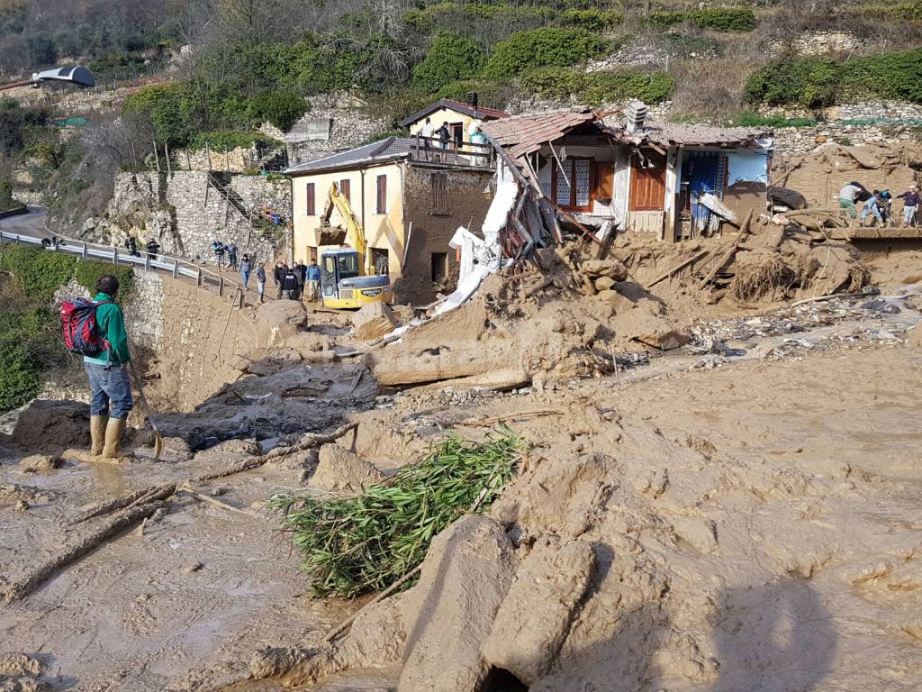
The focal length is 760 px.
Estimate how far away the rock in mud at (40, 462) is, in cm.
685.5
